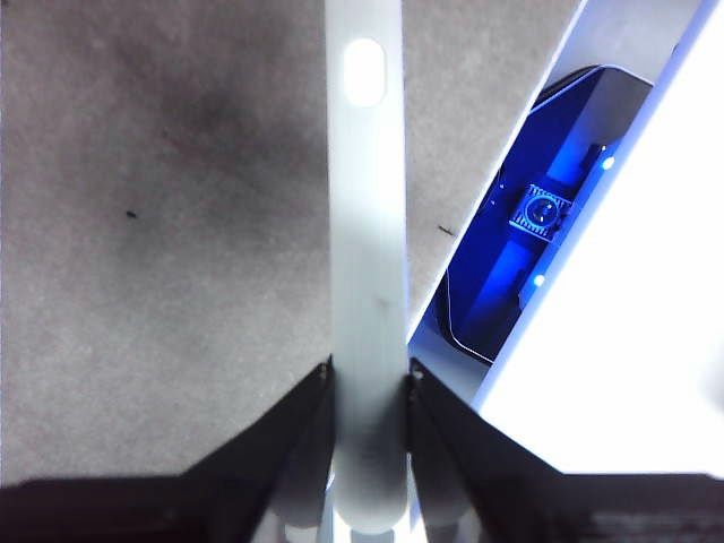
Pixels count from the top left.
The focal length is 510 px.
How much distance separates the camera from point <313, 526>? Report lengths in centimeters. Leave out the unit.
10.6
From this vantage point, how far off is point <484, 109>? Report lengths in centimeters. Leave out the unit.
24.2
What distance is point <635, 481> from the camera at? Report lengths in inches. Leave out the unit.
2.2
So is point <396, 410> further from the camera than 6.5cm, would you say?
yes
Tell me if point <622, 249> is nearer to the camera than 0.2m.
no
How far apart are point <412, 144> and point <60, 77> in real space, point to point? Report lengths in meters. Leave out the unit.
0.179
